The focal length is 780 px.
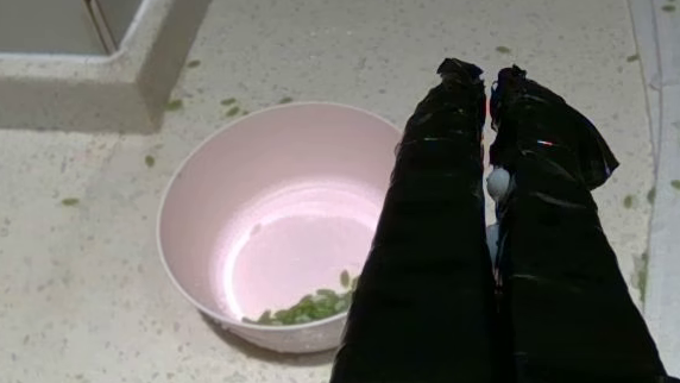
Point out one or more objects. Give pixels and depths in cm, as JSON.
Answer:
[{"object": "bowl", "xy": [262, 198], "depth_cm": 39.6}]

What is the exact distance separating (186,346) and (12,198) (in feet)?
0.45

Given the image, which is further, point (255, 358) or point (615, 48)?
point (615, 48)

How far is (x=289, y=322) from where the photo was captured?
1.151ft

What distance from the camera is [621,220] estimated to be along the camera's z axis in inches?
14.71

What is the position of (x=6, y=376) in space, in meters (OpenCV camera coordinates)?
(-0.145, 0.081, 0.359)

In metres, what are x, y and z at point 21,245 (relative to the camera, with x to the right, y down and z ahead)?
(-0.156, 0.027, 0.402)

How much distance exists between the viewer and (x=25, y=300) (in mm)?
382

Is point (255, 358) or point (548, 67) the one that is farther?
point (548, 67)

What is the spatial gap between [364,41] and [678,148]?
0.637 ft

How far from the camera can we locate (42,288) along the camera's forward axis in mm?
386

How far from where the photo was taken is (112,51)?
42.1cm

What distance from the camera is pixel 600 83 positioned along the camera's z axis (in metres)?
0.43

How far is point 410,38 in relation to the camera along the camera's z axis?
0.47 meters

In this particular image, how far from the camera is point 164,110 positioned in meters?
0.45

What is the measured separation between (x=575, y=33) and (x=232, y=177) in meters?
0.23

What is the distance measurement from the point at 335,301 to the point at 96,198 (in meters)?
0.15
